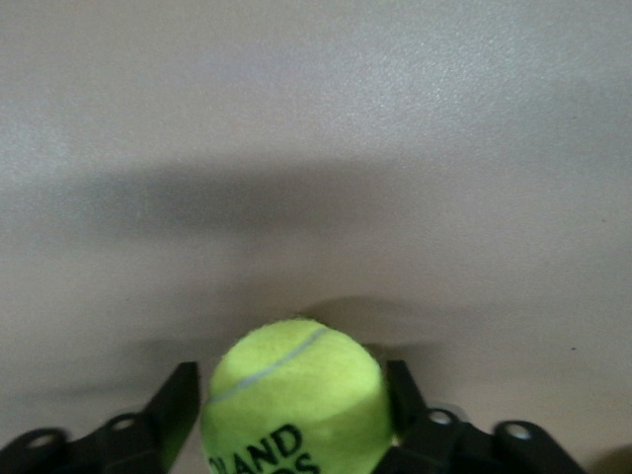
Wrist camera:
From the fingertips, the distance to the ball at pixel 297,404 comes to 4.9cm.
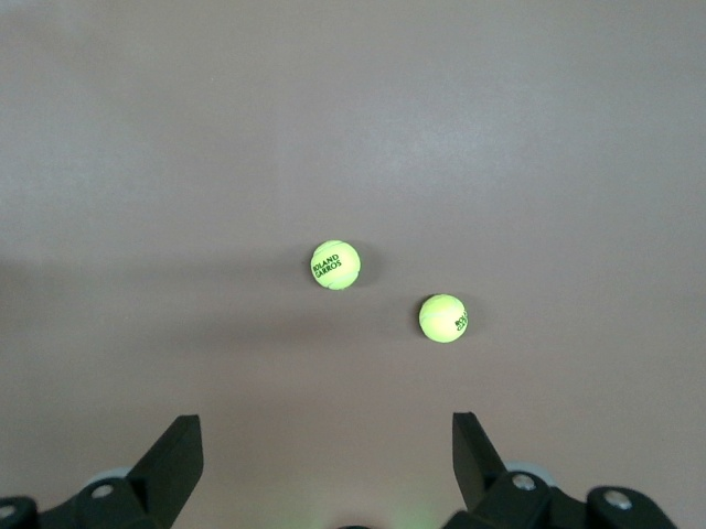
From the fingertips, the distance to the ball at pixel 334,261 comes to 42.7cm.
